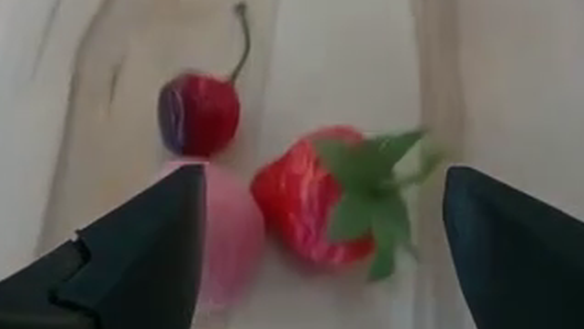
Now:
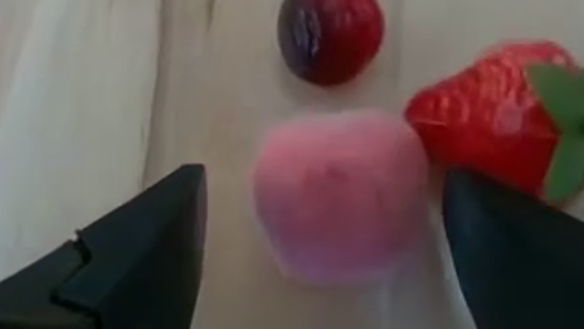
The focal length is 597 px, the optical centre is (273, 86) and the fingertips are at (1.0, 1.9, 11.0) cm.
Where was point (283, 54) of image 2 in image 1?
[161, 132]
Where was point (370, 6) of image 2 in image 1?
[230, 97]
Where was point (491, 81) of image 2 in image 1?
[298, 161]
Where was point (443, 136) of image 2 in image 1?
[271, 203]
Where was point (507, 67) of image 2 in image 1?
[308, 149]
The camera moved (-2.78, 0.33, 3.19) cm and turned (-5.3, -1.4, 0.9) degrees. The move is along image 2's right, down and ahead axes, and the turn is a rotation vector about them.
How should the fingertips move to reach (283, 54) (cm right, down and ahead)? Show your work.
Match in image 1: (161, 132)
Lens distortion: small
With the camera's turn undone = (161, 132) rotated by (5.3, 1.4, -0.9) degrees = (177, 78)
Disparity in x = 177 - 283 = -106 px
Pixels from centre = 177 - 273 = -96 px
Depth = (focal length * move right - pixels from centre * move ahead) / disparity = (597 * (-2.78) - (-96) * 3.19) / (-106) = (-1659.66 - (-306.24)) / (-106) = -1353.42 / (-106) = 12.8 cm
Right of the camera = (x - centre x) * depth / focal length = (283 - 273) * 12.8 / 597 = 0.2 cm
Down from the camera = (y - centre y) * depth / focal length = (54 - 86) * 12.8 / 597 = -0.7 cm
From the fingertips = (right, down, depth) - fingertips = (0.2, -0.7, 12.8) - (1.0, 1.9, 11.0) = (-0.8, -2.6, 1.8) cm
Would the fingertips close on that exact spot? no
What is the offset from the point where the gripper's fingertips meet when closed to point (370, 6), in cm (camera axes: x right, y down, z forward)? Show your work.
Match in image 1: (230, 97)
Lens distortion: small
With the camera's turn undone = (230, 97) rotated by (5.3, 1.4, -0.9) degrees = (244, 42)
Disparity in x = 244 - 370 = -126 px
Pixels from centre = 244 - 273 = -29 px
Depth = (focal length * move right - pixels from centre * move ahead) / disparity = (597 * (-2.78) - (-29) * 3.19) / (-126) = (-1659.66 - (-92.51)) / (-126) = -1567.15 / (-126) = 12.4 cm
Right of the camera = (x - centre x) * depth / focal length = (370 - 273) * 12.4 / 597 = 2.0 cm
Down from the camera = (y - centre y) * depth / focal length = (6 - 86) * 12.4 / 597 = -1.7 cm
From the fingertips = (right, down, depth) - fingertips = (2.0, -1.7, 12.4) - (1.0, 1.9, 11.0) = (1.0, -3.6, 1.4) cm
Would the fingertips close on that exact spot? no
